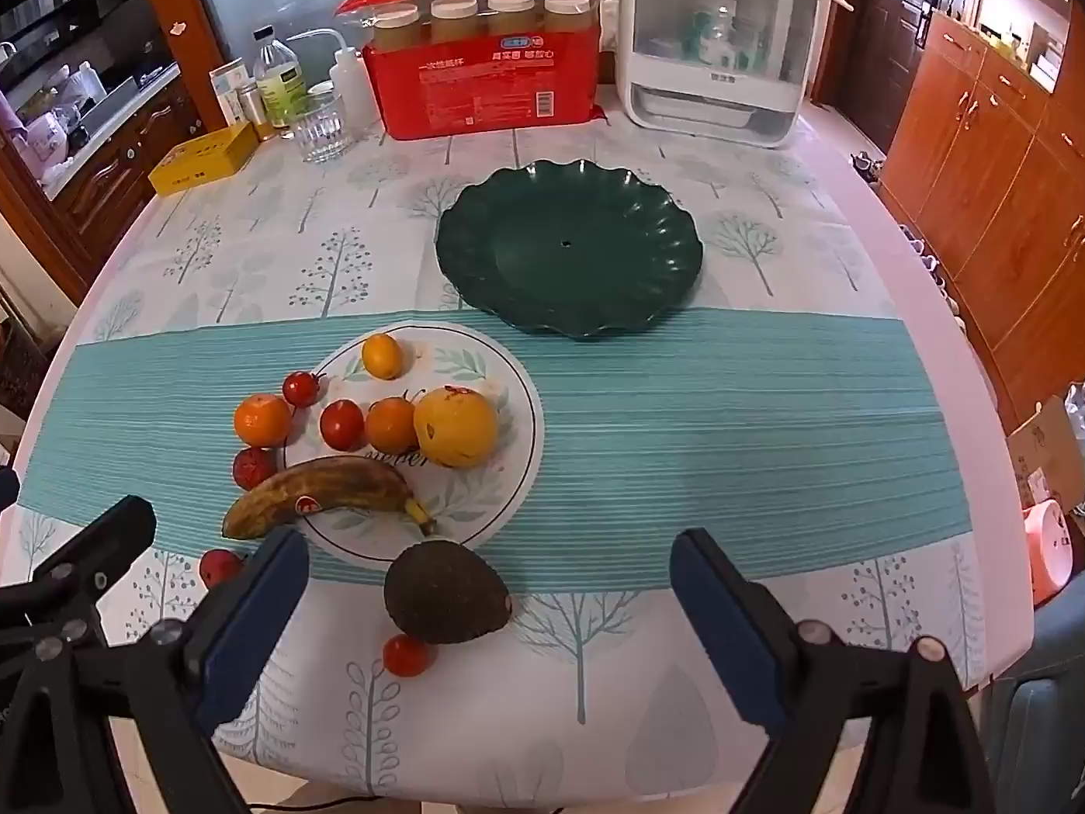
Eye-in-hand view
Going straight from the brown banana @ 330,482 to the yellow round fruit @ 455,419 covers 9.3 cm.
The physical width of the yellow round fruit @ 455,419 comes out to 5.2 cm.
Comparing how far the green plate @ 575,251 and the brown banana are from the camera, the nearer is the brown banana.
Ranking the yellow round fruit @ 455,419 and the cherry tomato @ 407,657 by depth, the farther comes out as the yellow round fruit.
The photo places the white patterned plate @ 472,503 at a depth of 31.2 cm.
